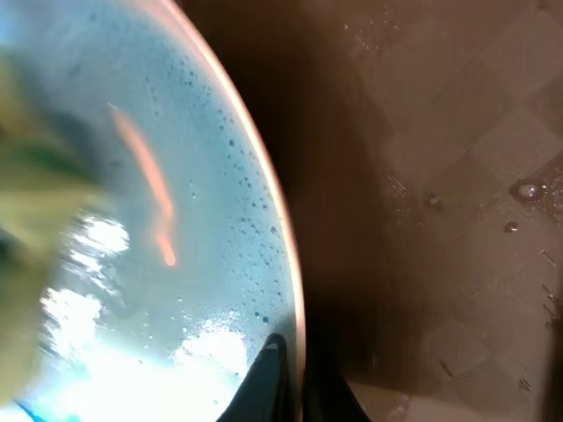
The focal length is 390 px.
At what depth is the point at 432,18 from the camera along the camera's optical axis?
74 mm

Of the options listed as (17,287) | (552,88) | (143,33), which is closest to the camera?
(552,88)

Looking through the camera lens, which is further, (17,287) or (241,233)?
(17,287)

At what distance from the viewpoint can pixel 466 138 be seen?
7.6 cm

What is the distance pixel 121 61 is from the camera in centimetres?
10.0

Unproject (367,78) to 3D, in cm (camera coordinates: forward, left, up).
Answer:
(8.0, -1.8, 2.8)

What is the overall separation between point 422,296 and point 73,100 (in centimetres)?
10.6

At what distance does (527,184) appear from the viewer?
7.3cm

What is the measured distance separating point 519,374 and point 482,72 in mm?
64

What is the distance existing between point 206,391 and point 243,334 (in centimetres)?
2.3

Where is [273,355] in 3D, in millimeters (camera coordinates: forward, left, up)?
(79, 2, -29)

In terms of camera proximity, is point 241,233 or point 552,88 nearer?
point 552,88

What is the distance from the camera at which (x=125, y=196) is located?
0.358 ft

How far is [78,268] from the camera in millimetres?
120

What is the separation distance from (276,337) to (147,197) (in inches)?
2.01

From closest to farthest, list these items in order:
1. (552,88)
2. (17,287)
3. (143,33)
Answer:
(552,88), (143,33), (17,287)

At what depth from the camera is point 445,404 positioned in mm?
88

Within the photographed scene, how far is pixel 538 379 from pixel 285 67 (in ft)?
0.28

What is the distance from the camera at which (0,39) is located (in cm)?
11.4

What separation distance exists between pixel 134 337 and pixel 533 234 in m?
0.11

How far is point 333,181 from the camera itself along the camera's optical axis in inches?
3.43

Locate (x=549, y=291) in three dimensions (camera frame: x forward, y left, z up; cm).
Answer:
(7.6, -5.4, -1.6)

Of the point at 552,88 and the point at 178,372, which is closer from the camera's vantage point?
the point at 552,88
